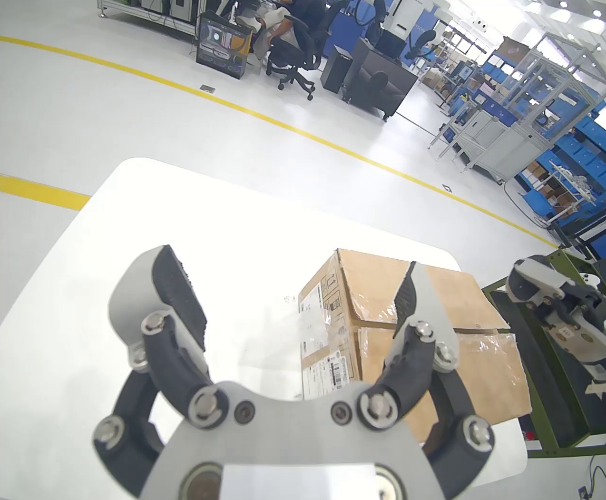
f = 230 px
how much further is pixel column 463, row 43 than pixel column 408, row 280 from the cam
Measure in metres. Around 4.54 meters.
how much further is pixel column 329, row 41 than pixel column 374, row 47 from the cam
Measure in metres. Around 0.55 meters.
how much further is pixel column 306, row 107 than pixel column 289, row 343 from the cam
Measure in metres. Around 2.16 meters.
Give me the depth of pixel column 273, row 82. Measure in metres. Around 2.61 meters.
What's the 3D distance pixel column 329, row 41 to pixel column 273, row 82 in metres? Around 1.80 meters.
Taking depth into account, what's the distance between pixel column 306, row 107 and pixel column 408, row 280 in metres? Around 2.95 meters.
